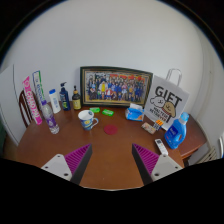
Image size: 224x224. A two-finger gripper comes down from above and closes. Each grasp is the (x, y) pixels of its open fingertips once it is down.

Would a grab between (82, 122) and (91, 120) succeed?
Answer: No

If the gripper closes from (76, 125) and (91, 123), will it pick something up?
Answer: No

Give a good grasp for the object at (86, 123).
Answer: [[79, 122], [94, 121]]

